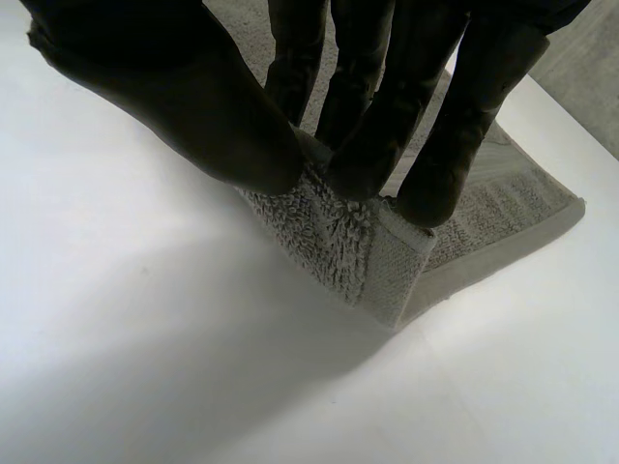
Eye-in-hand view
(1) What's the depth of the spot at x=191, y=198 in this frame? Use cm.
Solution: 18.9 cm
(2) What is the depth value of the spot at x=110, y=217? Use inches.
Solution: 6.6 in
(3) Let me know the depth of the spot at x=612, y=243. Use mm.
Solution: 373 mm
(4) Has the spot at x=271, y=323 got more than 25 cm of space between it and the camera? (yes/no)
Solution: no
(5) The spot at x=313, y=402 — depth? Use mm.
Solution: 159 mm
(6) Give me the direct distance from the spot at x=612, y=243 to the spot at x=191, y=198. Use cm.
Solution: 40.5 cm
